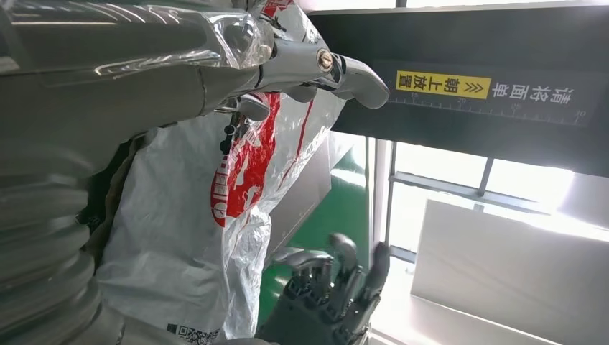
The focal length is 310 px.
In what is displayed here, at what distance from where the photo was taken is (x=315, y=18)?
0.370 meters
